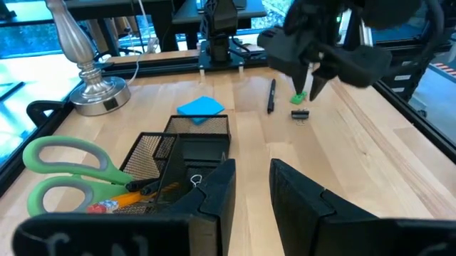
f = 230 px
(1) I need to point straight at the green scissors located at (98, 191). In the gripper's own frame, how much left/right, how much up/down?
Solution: 5.1 inches to the left, 2.6 inches down
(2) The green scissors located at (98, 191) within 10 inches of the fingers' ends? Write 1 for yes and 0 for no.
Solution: 1
